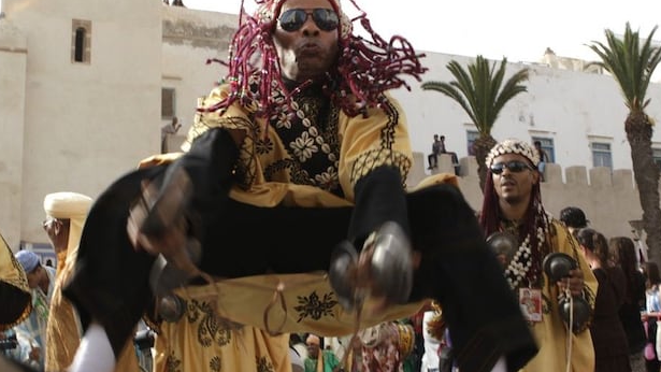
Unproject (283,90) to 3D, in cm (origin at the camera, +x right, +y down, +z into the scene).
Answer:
(-17, -35, 343)

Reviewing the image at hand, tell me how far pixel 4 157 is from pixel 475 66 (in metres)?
17.1

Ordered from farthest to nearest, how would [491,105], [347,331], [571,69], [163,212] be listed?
[571,69], [491,105], [347,331], [163,212]

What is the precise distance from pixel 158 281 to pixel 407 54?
1.32m

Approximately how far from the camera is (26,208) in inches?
1120

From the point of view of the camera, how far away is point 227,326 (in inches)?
182

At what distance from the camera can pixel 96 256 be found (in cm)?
297

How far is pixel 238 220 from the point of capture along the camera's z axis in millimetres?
3102

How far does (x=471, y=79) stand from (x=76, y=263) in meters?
33.8

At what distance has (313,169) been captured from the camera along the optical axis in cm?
331

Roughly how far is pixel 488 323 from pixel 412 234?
387 mm

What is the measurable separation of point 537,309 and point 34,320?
4720 mm

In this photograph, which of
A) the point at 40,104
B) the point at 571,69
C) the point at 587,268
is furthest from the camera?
the point at 571,69

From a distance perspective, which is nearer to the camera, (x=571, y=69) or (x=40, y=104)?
(x=40, y=104)

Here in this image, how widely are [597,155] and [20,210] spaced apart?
2454 centimetres

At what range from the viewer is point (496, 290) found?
9.58 ft

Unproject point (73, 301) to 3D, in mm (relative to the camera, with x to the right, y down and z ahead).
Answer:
(-841, 378, 3032)

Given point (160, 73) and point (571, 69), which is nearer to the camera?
point (160, 73)

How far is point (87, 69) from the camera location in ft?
98.0

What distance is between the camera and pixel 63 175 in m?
29.0

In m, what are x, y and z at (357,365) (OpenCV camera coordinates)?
(0.41, 2.76, 14.47)

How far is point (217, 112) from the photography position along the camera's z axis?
3.28m
